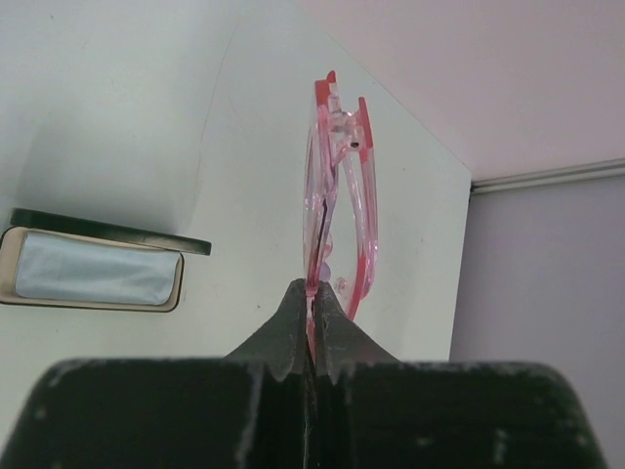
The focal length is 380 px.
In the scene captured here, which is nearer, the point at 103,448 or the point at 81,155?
the point at 103,448

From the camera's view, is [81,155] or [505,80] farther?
[505,80]

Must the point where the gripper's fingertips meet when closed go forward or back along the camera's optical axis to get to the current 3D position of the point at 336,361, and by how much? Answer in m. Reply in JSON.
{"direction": "back", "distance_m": 0.075}

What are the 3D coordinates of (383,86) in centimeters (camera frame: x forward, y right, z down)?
(71.2, 12.6, -28.3)

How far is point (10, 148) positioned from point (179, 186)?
15.7 cm

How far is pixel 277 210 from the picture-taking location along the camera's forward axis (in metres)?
0.540

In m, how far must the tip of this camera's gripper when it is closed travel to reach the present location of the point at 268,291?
0.383

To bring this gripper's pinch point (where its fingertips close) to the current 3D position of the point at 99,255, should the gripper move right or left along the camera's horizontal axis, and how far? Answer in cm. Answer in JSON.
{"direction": "left", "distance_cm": 21.6}

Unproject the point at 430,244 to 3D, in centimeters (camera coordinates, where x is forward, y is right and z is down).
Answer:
(80.9, 24.2, 1.5)

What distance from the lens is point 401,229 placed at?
74.1 centimetres

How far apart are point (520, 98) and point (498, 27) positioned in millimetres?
170

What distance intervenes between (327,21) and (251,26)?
0.452 ft

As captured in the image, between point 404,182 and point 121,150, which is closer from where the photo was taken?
point 121,150

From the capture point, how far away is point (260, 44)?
53.0 centimetres

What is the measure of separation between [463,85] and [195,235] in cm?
52.6

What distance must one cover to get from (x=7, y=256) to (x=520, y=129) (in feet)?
2.720

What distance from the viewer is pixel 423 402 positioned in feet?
0.106

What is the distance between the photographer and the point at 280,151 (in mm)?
549

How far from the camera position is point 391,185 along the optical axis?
28.43 inches

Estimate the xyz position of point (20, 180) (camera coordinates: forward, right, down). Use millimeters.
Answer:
(344, -269, -52)

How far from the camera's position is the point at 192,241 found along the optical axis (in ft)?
1.212

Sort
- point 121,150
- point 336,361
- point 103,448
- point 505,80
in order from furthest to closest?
point 505,80 → point 121,150 → point 336,361 → point 103,448

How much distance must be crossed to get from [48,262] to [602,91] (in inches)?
31.72

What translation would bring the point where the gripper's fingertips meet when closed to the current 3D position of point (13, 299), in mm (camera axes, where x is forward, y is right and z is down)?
(182, -264, 37)

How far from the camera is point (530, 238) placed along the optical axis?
87.5 cm

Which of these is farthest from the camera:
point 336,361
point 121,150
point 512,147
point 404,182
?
point 512,147

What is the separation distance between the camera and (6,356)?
13.07 inches
